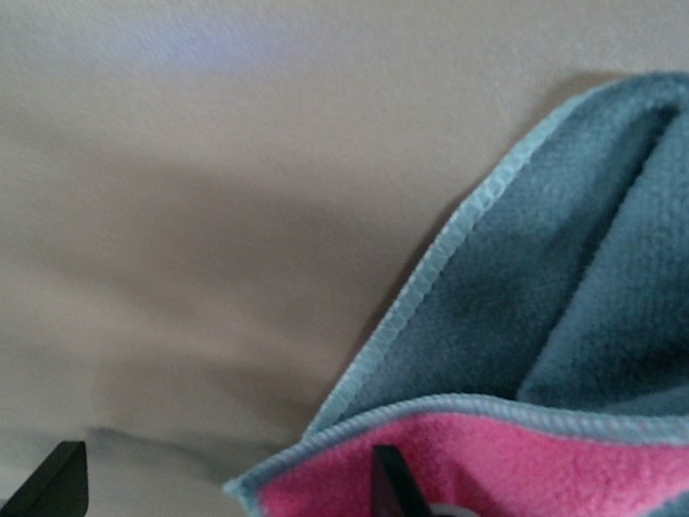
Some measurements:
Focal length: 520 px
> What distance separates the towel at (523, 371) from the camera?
14.0 centimetres.
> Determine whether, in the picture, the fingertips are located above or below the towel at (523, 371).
Below.
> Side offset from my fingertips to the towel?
Right: 8.0 centimetres.
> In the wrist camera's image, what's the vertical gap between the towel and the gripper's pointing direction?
Up: 3.5 centimetres.
